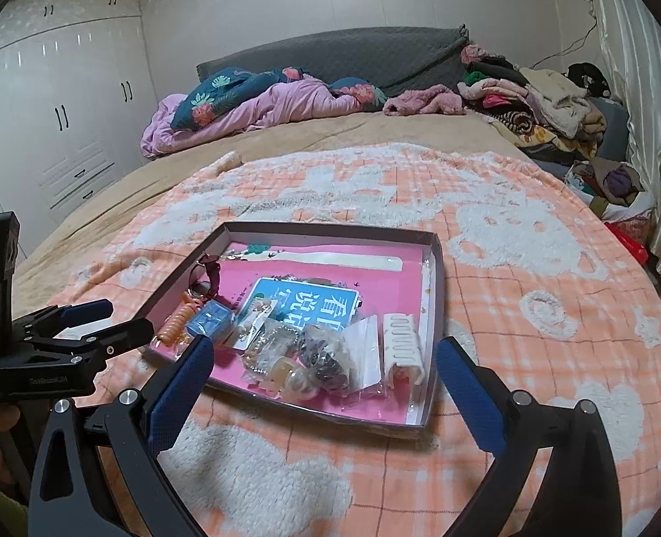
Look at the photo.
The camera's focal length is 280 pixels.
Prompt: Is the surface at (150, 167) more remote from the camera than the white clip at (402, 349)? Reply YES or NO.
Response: YES

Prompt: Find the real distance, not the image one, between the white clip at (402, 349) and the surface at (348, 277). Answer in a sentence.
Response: The estimated distance from the surface at (348, 277) to the white clip at (402, 349) is 137 mm.

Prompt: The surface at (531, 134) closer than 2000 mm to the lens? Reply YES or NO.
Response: YES

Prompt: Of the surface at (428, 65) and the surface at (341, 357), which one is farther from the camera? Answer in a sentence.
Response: Of the surface at (341, 357) and the surface at (428, 65), the one sitting further away is the surface at (428, 65).

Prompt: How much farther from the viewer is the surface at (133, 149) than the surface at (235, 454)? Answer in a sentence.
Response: The distance from the camera to the surface at (133, 149) exceeds that to the surface at (235, 454) by 1753 mm.

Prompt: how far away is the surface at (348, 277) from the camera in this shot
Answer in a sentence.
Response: Seen from the camera, the surface at (348, 277) lies at a depth of 316 mm.

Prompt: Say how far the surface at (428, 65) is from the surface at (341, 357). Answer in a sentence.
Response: A straight line from the surface at (428, 65) to the surface at (341, 357) would be 2010 mm long.

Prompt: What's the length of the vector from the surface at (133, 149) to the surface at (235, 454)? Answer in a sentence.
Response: From the surface at (133, 149) to the surface at (235, 454) it is 2814 mm.

